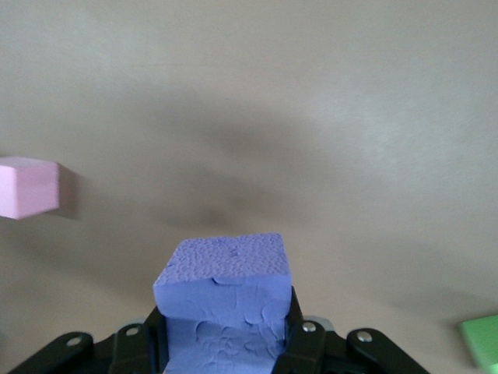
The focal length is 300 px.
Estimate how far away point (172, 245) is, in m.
0.372
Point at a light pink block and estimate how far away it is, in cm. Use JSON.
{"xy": [28, 179], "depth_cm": 34.5}
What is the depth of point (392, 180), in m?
0.307
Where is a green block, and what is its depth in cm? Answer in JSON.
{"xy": [479, 331], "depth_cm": 29.8}
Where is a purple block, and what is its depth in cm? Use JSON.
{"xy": [223, 288], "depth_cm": 12.1}
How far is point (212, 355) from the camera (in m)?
0.125
